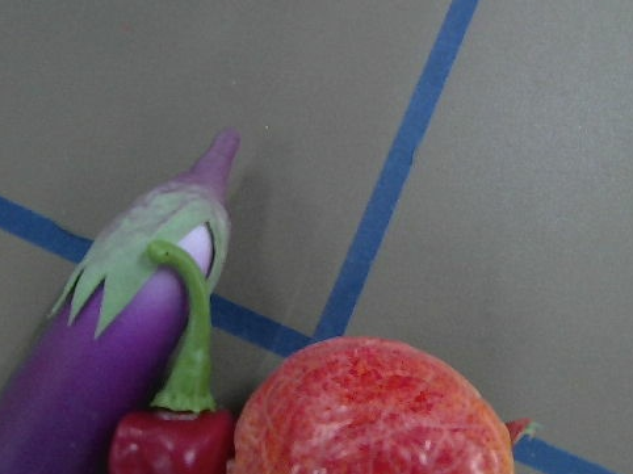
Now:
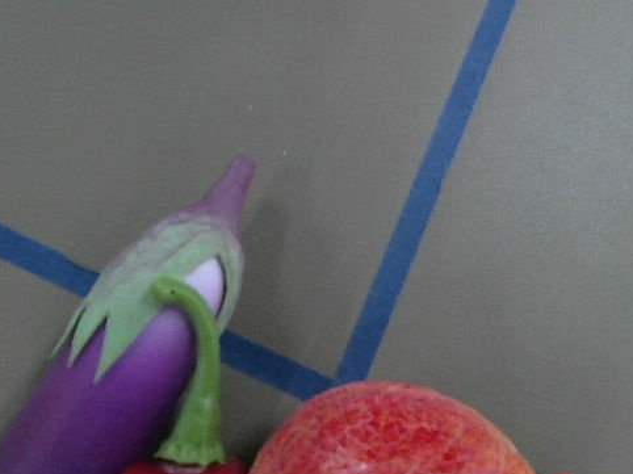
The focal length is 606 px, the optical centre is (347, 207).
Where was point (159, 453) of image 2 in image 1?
[155, 402]
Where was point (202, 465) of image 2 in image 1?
[195, 412]
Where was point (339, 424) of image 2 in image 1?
[321, 373]
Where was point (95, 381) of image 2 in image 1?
[95, 337]
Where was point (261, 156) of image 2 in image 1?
[245, 130]
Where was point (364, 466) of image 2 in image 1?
[344, 408]
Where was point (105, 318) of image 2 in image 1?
[103, 279]
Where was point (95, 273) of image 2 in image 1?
[86, 240]
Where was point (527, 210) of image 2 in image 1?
[493, 182]
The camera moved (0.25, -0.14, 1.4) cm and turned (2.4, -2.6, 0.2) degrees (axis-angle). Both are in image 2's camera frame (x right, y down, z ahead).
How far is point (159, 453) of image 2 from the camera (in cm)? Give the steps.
Same point in image 1: (155, 402)
Lens distortion: small
With the camera's turn undone = (155, 402) rotated by (-2.4, 2.6, -0.2) degrees = (183, 428)
Disparity in y = 428 - 453 = -25 px
Pixels from centre = 428 - 207 = 221 px
Depth = (focal length * move down - pixels from centre * move ahead) / disparity = (606 * (-0.14) - 221 * 1.4) / (-25) = (-84.84 - 309.4) / (-25) = -394.24 / (-25) = 15.8 cm
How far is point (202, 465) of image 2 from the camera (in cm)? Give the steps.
Same point in image 1: (195, 412)
Lens distortion: small
With the camera's turn undone = (195, 412) rotated by (-2.4, 2.6, -0.2) degrees = (223, 439)
Disparity in y = 439 - 465 = -26 px
Pixels from centre = 439 - 207 = 232 px
Depth = (focal length * move down - pixels from centre * move ahead) / disparity = (606 * (-0.14) - 232 * 1.4) / (-26) = (-84.84 - 324.8) / (-26) = -409.64 / (-26) = 15.8 cm
